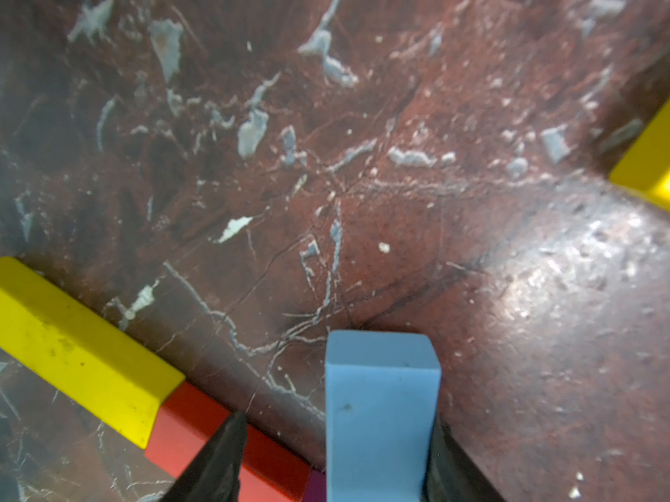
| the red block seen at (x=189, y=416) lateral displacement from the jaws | 52mm to the left. |
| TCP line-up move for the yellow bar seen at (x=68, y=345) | 98mm to the left; 12mm up. |
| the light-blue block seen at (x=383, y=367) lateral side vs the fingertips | Right. |
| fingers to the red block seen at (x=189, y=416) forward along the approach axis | 9mm. |
